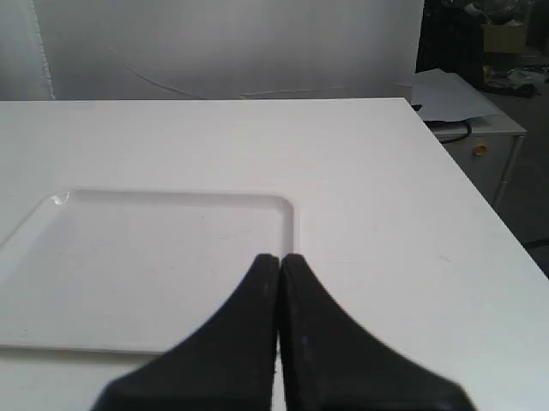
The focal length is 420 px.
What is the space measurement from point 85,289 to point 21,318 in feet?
0.150

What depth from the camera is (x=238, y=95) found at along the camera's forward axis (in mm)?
782

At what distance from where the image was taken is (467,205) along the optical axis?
441 mm

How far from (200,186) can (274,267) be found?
0.370 m

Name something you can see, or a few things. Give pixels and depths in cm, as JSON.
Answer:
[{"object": "tray", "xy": [147, 266], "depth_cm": 36.1}]

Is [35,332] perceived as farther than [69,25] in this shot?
No

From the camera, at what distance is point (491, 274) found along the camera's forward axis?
35.7 centimetres

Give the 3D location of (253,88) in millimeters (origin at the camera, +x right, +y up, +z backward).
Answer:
(-37, 183, -776)

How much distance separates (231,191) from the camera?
0.449 meters

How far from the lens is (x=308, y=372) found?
6.0 cm

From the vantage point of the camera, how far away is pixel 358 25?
28.34 inches

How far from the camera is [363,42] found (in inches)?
28.88

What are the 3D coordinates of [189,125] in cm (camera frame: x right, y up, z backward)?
(-11.9, 8.9, -59.8)

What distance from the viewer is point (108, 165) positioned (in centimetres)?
50.2

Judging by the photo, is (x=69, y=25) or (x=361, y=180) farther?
(x=69, y=25)

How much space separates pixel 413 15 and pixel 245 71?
0.298 metres

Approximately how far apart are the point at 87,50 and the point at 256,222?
0.510m

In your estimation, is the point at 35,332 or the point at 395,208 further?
the point at 395,208
